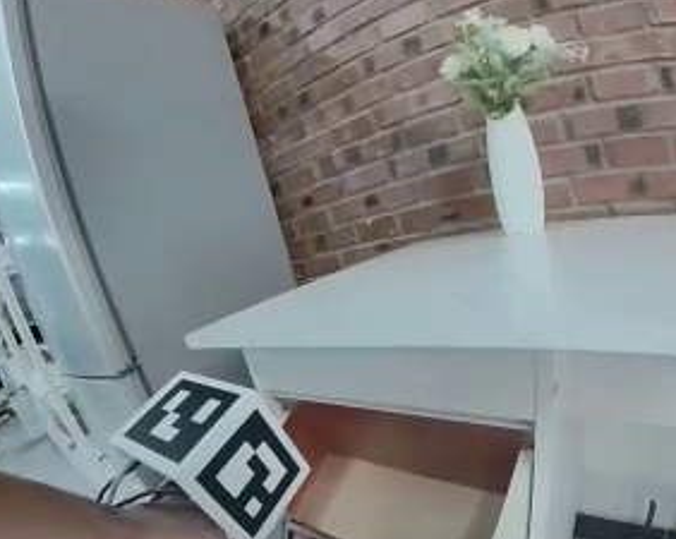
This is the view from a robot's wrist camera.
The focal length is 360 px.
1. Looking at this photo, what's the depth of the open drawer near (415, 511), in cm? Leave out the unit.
32.2
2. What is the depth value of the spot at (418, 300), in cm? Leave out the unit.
26.8
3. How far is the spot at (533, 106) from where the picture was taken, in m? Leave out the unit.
0.651
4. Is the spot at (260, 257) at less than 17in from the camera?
No
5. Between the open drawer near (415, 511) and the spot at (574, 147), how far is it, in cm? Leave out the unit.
66.1
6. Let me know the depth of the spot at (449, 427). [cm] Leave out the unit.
29.4
